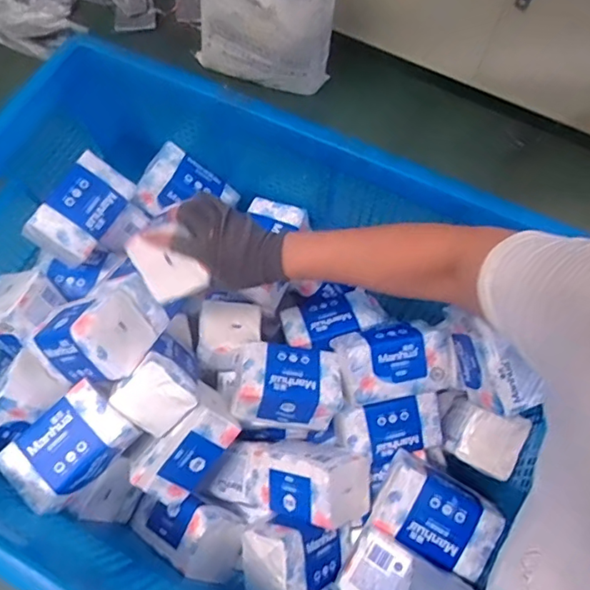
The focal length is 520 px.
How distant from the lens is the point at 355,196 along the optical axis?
2.307ft

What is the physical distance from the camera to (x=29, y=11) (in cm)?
201.4

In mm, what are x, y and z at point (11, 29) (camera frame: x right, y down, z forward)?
(-1114, -1041, 2001)

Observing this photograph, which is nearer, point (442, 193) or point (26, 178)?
point (442, 193)

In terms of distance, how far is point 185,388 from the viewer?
0.678 m

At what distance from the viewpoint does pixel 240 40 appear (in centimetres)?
177.5

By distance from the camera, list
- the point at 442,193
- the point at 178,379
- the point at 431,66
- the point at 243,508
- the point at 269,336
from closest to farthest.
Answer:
the point at 442,193, the point at 178,379, the point at 243,508, the point at 269,336, the point at 431,66

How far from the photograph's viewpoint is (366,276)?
544mm

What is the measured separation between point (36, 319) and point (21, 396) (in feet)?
0.344

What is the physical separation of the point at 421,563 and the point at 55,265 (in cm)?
64.3

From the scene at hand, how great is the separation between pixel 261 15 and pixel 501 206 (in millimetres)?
1384

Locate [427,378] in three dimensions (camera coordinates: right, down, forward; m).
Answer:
(0.184, 0.116, 0.734)

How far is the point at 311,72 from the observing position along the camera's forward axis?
181.5 centimetres

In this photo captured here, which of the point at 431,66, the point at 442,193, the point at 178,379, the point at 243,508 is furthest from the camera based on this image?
the point at 431,66

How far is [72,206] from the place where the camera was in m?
0.715

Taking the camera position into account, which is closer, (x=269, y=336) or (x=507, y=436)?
(x=507, y=436)

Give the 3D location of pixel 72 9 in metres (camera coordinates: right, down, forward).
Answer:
(-0.877, -1.125, 2.014)

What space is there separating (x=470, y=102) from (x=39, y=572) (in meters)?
1.899

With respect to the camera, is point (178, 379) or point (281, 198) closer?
point (178, 379)

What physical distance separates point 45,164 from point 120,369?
0.329 m

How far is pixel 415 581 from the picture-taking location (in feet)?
1.870

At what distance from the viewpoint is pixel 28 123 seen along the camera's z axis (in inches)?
28.19

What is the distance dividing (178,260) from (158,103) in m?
0.260
